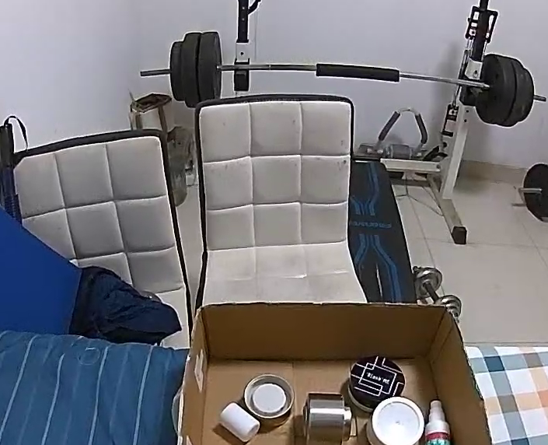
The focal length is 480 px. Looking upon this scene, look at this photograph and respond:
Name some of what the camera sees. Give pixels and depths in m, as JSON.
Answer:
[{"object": "steel cup", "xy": [326, 420], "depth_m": 0.500}, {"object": "white cylinder", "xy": [238, 420], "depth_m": 0.529}, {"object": "small tin", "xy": [269, 399], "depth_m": 0.557}, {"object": "open cardboard box", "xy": [465, 391], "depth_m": 0.505}, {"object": "white-lidded jar", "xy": [396, 424], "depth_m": 0.507}, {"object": "spray bottle", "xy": [436, 442], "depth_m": 0.499}]

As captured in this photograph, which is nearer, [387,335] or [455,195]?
[387,335]

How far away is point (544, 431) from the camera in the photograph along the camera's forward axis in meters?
0.538

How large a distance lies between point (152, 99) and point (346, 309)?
64.79 inches

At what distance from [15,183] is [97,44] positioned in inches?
28.94

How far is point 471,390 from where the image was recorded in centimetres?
49.2

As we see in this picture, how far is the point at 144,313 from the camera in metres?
1.040

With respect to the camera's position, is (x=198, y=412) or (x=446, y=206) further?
(x=446, y=206)

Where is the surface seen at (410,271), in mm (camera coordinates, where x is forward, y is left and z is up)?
(1622, -475, -162)

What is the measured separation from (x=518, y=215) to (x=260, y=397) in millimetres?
2075

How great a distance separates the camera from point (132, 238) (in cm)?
108.4

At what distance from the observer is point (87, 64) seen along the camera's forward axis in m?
1.419

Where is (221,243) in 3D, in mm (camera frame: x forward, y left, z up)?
(1274, 140, -55)

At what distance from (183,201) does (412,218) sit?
1.027m

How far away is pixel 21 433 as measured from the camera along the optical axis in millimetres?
516

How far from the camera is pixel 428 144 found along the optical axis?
7.390 feet

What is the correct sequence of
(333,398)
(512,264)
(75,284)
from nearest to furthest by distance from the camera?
(333,398) < (75,284) < (512,264)

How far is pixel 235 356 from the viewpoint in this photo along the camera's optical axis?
24.67 inches
